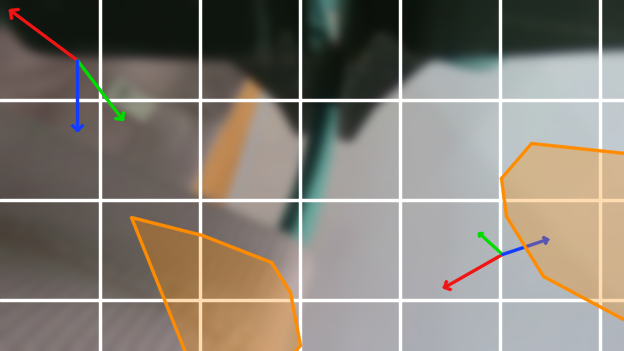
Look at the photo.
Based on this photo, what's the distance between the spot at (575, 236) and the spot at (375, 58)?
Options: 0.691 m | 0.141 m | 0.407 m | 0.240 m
0.691 m

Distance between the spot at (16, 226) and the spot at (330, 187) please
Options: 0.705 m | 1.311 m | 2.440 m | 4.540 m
0.705 m

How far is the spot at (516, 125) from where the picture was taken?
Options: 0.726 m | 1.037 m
0.726 m

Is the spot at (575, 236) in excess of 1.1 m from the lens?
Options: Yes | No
No

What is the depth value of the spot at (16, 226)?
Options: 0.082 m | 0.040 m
0.082 m

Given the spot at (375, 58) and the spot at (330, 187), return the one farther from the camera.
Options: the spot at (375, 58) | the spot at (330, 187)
the spot at (330, 187)

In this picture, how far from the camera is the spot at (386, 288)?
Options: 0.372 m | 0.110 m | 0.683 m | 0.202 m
0.683 m

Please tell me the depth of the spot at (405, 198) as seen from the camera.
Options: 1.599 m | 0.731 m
0.731 m

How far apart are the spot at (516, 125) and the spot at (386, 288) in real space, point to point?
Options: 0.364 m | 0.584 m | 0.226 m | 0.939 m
0.364 m

